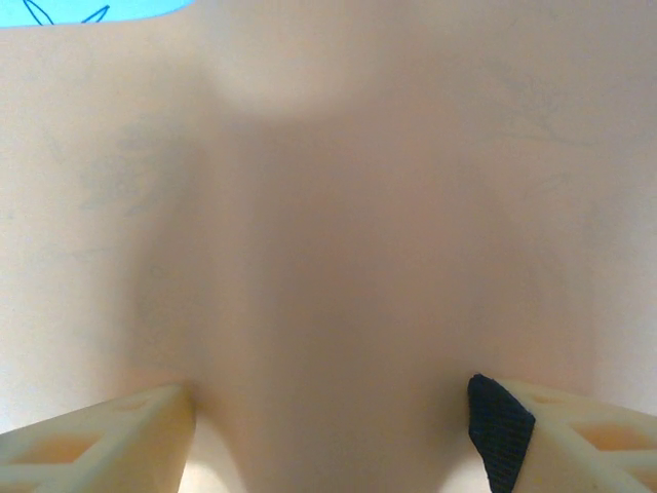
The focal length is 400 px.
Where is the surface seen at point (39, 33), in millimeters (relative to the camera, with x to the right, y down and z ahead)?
(-62, -45, 84)

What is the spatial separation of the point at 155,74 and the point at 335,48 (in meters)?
0.039

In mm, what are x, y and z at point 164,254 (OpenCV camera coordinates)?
(-37, 2, 89)

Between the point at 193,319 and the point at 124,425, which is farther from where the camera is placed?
the point at 193,319

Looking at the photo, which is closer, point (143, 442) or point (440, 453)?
point (143, 442)

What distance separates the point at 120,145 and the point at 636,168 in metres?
0.112

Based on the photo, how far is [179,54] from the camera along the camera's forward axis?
8.4cm

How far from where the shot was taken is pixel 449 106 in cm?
8.5

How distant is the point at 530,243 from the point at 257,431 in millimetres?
76

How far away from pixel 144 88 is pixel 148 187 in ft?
0.069

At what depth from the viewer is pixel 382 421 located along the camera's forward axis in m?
0.093

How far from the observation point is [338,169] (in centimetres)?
8.7

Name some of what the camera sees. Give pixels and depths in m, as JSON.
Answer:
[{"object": "sheet", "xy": [329, 258], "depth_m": 0.089}]

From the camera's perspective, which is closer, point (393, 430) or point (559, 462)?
point (559, 462)

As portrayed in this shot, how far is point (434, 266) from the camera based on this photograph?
8.9 cm

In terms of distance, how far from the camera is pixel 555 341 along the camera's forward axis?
0.090 meters

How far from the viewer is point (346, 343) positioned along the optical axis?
0.091 metres

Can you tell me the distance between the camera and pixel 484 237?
0.289 feet
